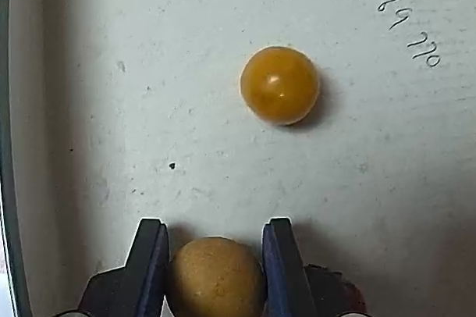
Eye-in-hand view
Prompt: Which thirds line would the shallow white tray at column 25, row 44 have to cross the centre of the frame to reach: right or left? Format: JSON
Response: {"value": "right"}

Prompt: If this photo were flipped left to right, which half would the part of the shallow white tray at column 25, row 44 appear in, left or right? Format: JSON
Response: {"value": "right"}

Prompt: Scanning this photo from bottom to top, which of the yellow tomato at column 278, row 84 or the brown longan do you reach last? Format: JSON
Response: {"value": "the yellow tomato"}

